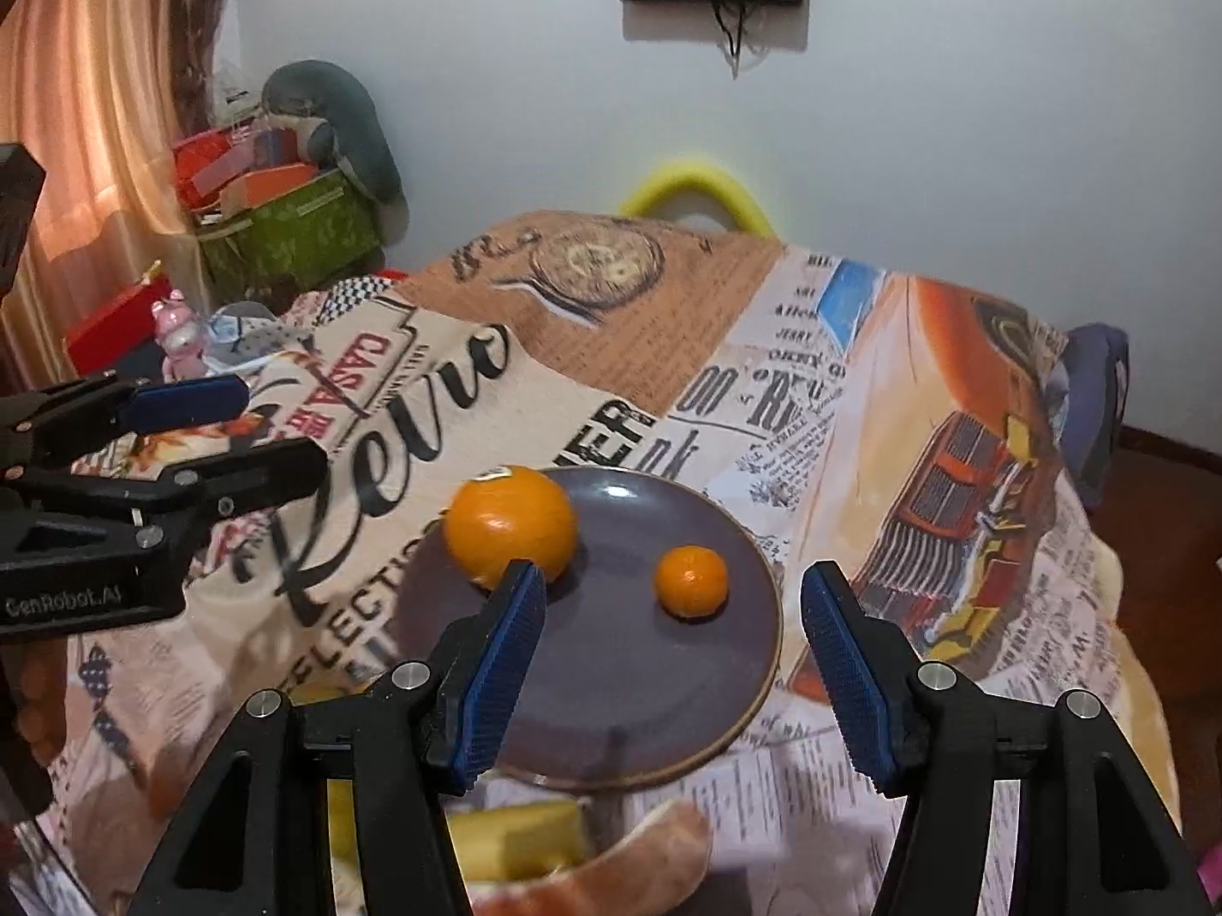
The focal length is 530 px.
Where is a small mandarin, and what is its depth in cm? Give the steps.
Location: (690, 582)
Opposite edges: (692, 545), (692, 621)
Span in pixels = 621 - 545 = 76 px
Actual span ≈ 3.9 cm
Depth = focal length · actual span / span in pixels = 530 · 3.9 / 76 = 27.2 cm
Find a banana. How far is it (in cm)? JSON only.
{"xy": [514, 828], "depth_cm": 15.6}
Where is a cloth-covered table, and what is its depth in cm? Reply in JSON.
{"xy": [898, 390], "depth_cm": 37.4}
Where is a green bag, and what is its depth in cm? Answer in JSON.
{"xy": [282, 228], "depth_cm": 103.3}
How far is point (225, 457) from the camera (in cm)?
10.2
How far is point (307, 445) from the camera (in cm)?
12.8
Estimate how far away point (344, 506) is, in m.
0.297
